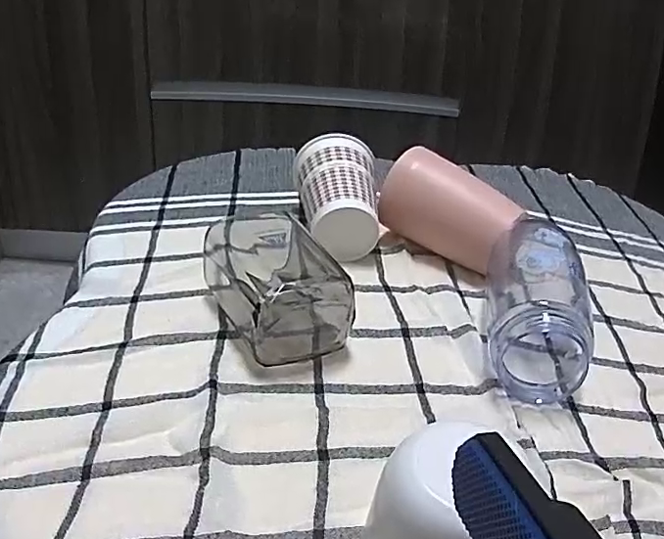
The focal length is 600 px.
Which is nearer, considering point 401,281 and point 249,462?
point 249,462

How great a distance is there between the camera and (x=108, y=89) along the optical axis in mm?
1081

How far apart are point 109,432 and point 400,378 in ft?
0.559

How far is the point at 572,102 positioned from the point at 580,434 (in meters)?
0.941

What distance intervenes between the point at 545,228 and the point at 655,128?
87.4 cm

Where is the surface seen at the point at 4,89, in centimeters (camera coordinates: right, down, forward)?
(-66.2, -38.0, 106.8)

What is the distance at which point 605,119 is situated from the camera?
3.651 feet

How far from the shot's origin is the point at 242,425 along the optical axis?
1.009 ft

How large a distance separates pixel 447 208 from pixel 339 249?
0.089m

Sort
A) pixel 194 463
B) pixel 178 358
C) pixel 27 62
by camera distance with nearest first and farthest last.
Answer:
pixel 194 463
pixel 178 358
pixel 27 62

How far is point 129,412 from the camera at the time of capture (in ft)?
1.000

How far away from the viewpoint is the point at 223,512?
258 mm

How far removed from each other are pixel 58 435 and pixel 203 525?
0.096 m

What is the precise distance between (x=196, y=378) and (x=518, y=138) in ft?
3.207

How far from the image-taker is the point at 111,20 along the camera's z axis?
1009 mm

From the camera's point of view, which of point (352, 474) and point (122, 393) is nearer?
point (352, 474)

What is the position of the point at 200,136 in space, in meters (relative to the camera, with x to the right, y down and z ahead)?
(-0.252, -0.261, 1.136)

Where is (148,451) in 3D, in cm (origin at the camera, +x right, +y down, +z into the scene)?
(-9.0, 9.3, 28.4)

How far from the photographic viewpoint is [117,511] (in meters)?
0.250

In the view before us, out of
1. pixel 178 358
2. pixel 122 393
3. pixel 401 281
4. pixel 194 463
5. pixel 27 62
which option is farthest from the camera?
pixel 27 62

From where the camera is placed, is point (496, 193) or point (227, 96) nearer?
point (496, 193)

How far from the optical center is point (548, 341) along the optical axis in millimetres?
327

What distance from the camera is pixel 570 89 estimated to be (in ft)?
3.557
